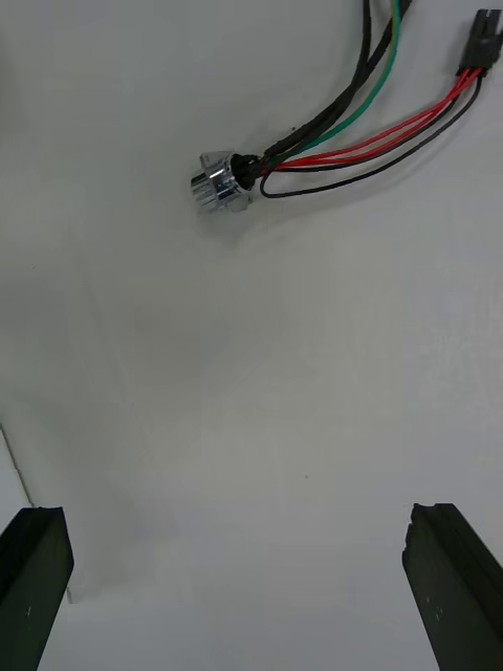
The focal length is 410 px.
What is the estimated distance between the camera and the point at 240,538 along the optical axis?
287mm

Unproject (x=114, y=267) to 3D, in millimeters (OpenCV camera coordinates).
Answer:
(-92, -46, 283)

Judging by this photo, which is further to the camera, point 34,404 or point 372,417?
point 34,404

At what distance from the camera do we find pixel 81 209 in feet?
0.934

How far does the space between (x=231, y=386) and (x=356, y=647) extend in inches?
7.69

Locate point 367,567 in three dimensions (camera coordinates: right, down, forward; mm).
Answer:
(77, 150, 262)

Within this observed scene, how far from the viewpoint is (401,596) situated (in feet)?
0.845

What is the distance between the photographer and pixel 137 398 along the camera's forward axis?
0.964 ft

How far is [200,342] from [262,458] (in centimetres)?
8.7

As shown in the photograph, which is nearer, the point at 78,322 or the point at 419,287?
the point at 419,287

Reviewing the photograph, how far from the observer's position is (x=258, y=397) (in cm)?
26.6

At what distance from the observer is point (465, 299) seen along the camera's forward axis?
221 millimetres

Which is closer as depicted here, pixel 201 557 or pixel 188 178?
pixel 188 178

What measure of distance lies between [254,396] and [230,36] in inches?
8.56

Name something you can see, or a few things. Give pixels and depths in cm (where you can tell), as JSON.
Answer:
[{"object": "wire harness", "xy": [258, 166]}, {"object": "black plug", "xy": [484, 37], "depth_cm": 19.9}]

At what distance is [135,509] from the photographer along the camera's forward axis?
31.0 cm

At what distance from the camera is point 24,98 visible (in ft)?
0.936

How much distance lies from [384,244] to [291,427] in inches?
4.88
